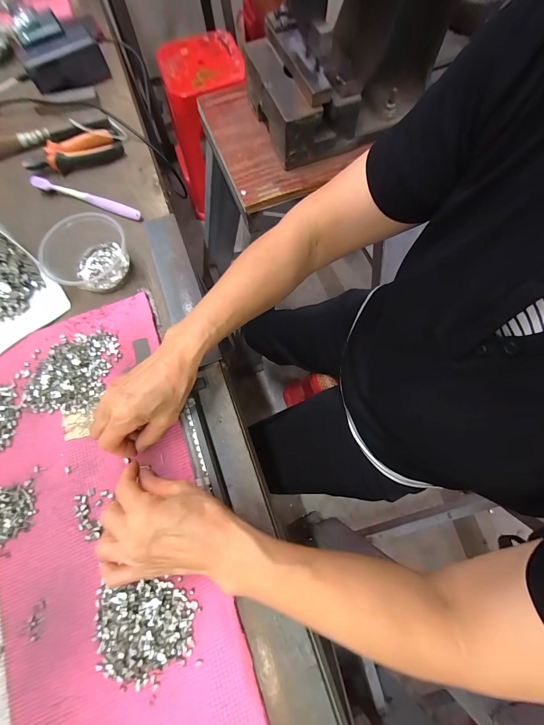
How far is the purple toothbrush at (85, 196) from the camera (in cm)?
42.3
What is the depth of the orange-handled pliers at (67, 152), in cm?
44.4
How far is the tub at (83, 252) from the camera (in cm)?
36.9
